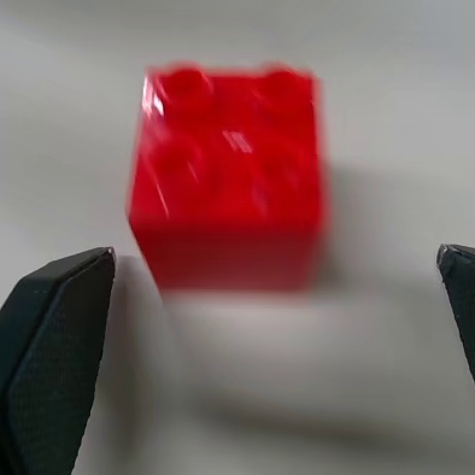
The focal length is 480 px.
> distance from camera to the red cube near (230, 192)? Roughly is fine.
approximately 8 centimeters
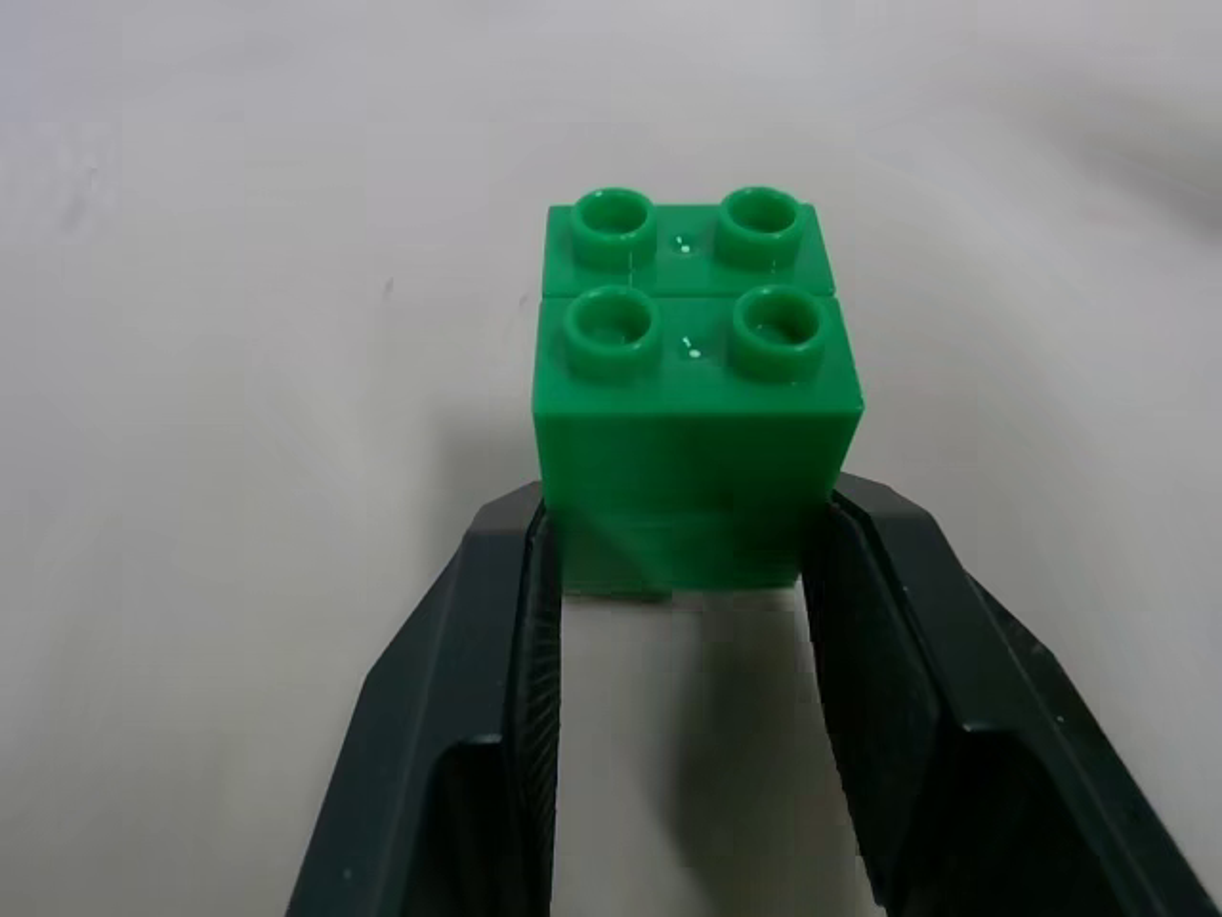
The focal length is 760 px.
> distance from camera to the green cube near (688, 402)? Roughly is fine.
approximately 8 centimeters
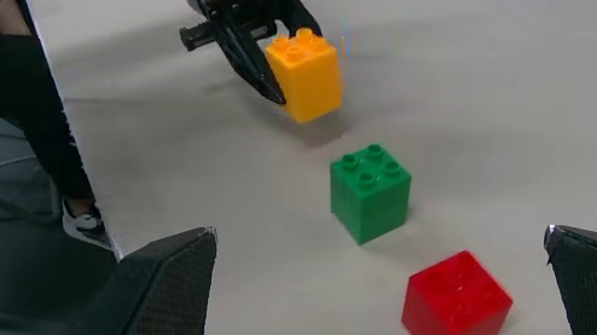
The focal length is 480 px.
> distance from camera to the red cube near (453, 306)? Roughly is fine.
approximately 18 centimeters
